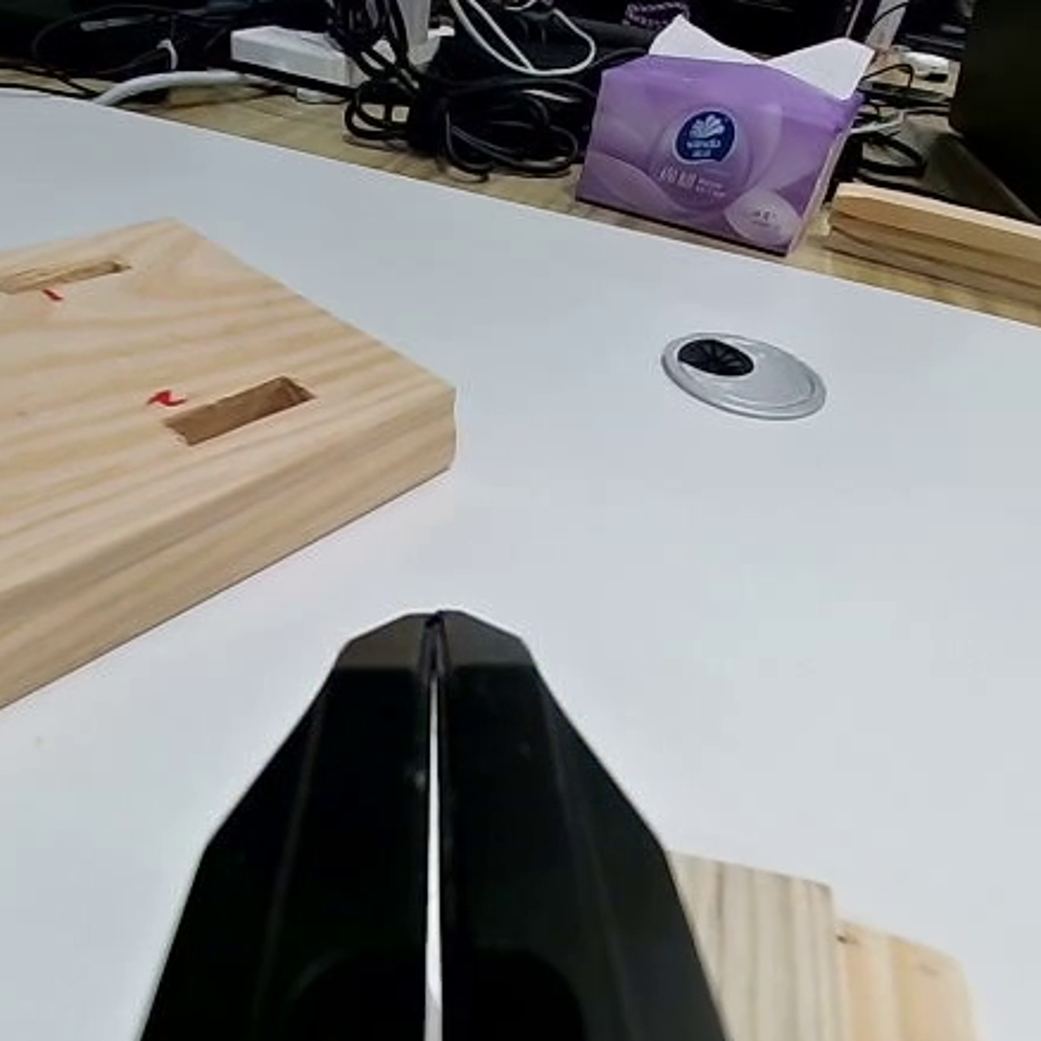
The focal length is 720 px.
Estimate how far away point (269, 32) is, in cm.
52.4
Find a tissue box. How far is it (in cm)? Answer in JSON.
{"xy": [723, 150], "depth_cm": 36.5}
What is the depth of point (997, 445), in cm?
24.6
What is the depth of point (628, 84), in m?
0.372
